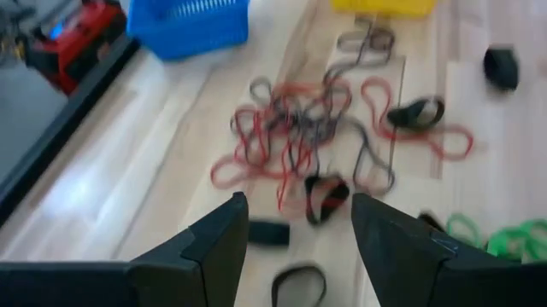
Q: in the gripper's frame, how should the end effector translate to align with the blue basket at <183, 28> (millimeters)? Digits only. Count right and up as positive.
(-122, 87)
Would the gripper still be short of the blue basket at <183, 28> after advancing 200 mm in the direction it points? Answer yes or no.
Yes
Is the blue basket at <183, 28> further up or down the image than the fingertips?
Up
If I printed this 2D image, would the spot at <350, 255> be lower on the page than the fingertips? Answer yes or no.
Yes
